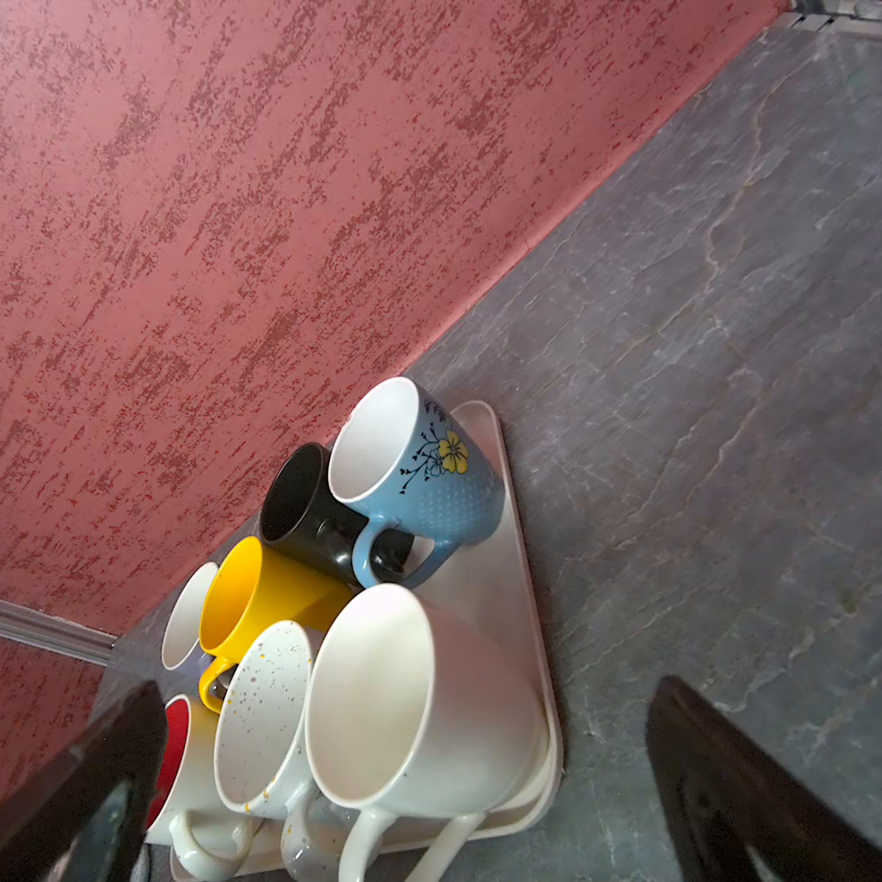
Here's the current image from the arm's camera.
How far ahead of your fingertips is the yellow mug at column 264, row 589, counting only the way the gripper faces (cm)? about 19.8 centimeters
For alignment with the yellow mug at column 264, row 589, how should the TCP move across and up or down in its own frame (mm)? left 91 millimeters, down 160 millimeters
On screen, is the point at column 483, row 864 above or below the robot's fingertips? below
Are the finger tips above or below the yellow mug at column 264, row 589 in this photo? below
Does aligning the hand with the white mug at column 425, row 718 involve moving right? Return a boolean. true
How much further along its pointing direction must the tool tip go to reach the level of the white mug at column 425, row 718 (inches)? about 2.2 inches
